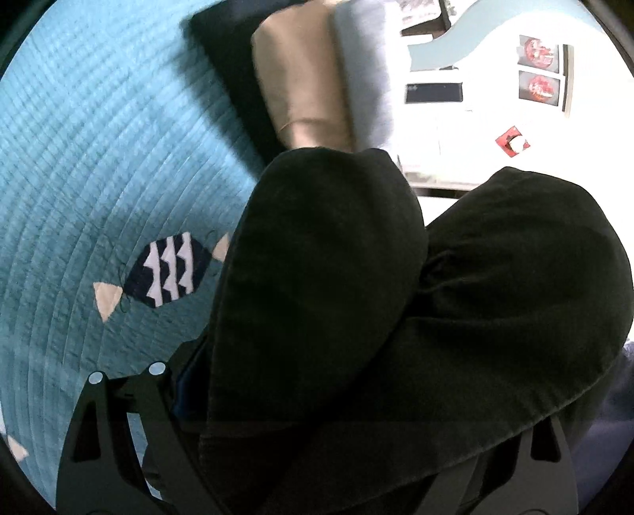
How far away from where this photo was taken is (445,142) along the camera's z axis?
232.2 centimetres

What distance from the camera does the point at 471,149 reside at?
2.23m

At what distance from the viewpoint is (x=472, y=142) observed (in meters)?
2.15

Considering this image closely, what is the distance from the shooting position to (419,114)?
85.51 inches
